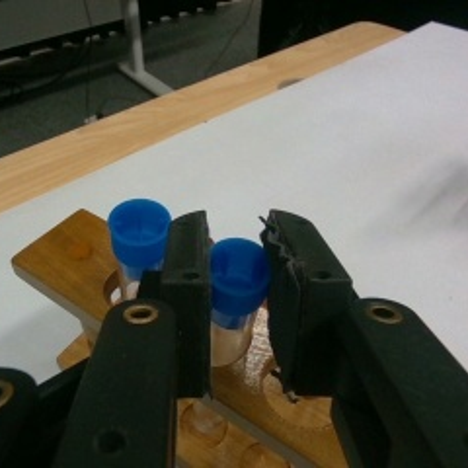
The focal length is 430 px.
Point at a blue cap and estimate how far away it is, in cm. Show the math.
Position in the image: (137, 219)
Edges: (130, 266), (143, 199)
Size in pixels = √((143 − 130)² + (266 − 199)²) = 68 px
Physical size ≈ 1.6 cm
Depth = focal length × physical size ÷ size in pixels = 430 × 1.6 ÷ 68 = 10.1 cm
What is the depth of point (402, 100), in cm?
41.0
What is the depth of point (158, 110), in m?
0.439
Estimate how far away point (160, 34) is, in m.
2.202
